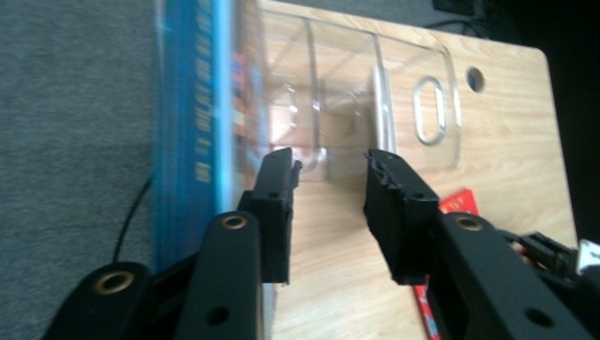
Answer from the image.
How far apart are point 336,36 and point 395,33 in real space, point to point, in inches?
9.0 in
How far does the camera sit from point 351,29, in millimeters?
322 mm
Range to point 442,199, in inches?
20.1 in
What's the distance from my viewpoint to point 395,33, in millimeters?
511 mm
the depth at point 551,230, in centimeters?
62.7 cm
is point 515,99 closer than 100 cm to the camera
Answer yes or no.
Yes
